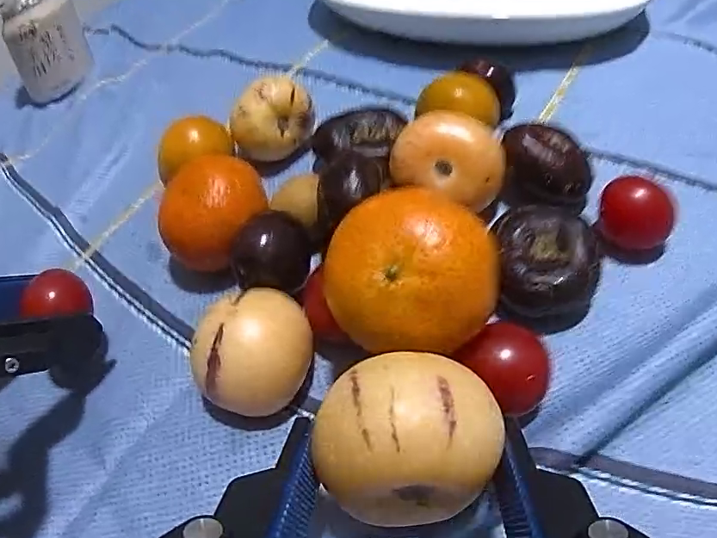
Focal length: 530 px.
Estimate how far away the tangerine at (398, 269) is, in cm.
13.9
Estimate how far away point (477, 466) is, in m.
0.10
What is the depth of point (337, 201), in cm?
18.1
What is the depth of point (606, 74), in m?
0.28
